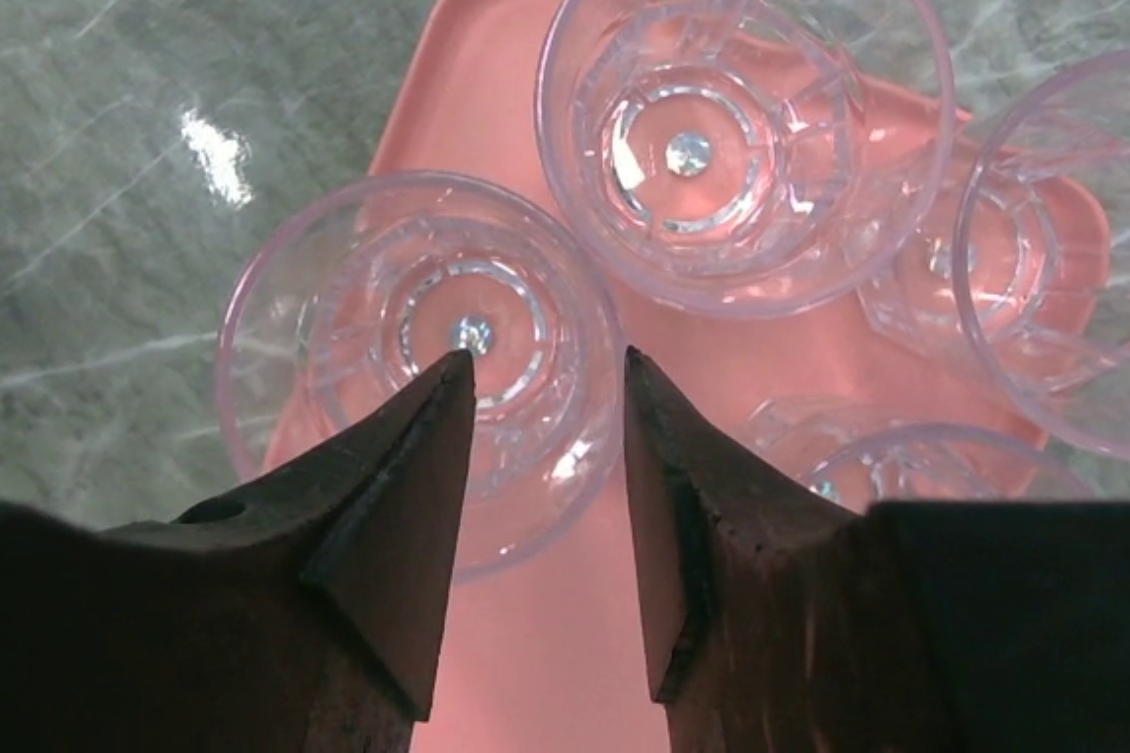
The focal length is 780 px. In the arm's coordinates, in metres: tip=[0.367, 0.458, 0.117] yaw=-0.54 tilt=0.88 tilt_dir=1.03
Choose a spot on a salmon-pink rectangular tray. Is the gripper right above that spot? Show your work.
Salmon-pink rectangular tray: pixel (542, 672)
Spot straight below the gripper: (559, 335)
Error right in the image ~ -0.006 m
Error up in the image ~ -0.109 m
Image right, in the arm's axes = (cos(yaw), sin(yaw)) = (cos(-0.54), sin(-0.54)) = (0.858, -0.514)
Image up, in the arm's axes = (-sin(yaw), cos(yaw)) = (0.514, 0.858)
Move = error right * image right + error up * image up = -0.006 * (0.858, -0.514) + (-0.109) * (0.514, 0.858) = (-0.061, -0.090) m
Goal = tip + move = (0.367, 0.458) + (-0.061, -0.090) = (0.306, 0.368) m
Distance to move = sqrt((-0.061)**2 + (-0.090)**2) = 0.109 m
Lined up (within 0.02 m)? 0.109 >= 0.02, so no
